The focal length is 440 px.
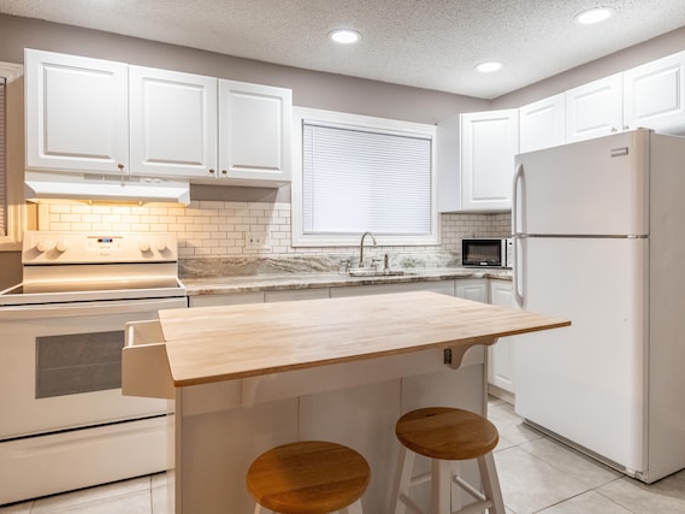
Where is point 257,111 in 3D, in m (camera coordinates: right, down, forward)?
(-0.55, -0.94, 2.84)

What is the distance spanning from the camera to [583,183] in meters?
2.32

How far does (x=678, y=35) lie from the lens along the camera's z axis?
8.69 ft

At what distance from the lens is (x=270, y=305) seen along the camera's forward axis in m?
1.75

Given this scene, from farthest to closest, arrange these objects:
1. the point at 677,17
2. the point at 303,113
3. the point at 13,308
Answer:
the point at 303,113 → the point at 677,17 → the point at 13,308

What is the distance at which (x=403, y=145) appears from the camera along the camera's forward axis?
3.78 metres

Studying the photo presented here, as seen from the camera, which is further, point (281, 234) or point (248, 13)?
point (281, 234)

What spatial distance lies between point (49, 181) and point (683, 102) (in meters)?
3.50

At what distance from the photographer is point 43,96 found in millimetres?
2399

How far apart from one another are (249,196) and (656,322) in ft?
8.51

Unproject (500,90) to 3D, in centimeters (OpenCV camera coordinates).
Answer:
(140, -148, 385)

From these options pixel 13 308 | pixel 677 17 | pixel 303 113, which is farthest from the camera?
pixel 303 113

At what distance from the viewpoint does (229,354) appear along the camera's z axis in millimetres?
1026

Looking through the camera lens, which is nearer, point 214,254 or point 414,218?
point 214,254

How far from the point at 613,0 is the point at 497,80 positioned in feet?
4.19

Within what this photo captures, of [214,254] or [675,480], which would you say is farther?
[214,254]

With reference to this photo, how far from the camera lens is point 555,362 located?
2516 mm

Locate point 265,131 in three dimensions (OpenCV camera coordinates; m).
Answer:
(-0.50, -0.81, 2.87)

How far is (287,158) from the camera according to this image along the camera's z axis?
2944 mm

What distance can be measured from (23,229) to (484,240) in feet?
10.7

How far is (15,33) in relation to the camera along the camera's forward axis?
2.62 metres

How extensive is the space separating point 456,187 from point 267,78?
173 cm

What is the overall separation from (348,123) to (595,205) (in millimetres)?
1961
